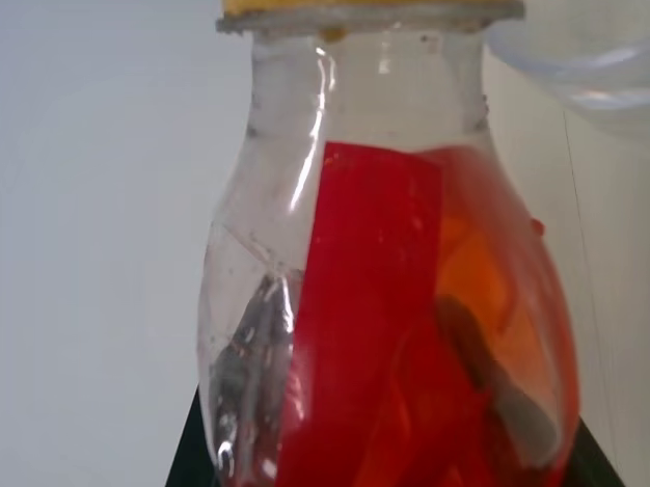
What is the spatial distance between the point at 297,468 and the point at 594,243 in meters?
0.218

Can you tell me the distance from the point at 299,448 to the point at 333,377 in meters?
0.013

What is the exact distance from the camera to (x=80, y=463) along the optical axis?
373 millimetres

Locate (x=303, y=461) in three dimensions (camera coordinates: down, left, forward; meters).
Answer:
(0.034, 0.003, 0.064)

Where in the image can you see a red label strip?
(370,307)

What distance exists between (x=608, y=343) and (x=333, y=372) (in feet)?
0.676

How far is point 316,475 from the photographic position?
0.066 m

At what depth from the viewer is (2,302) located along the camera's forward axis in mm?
373

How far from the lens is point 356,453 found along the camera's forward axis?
0.064 m

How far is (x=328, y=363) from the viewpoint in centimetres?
6.2

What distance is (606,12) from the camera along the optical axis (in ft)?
0.726

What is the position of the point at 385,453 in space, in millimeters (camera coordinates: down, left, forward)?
(32, -9, 62)

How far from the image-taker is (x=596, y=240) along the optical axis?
21.7 centimetres

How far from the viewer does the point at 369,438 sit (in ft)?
0.204

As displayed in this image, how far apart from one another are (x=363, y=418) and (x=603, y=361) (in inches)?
7.99
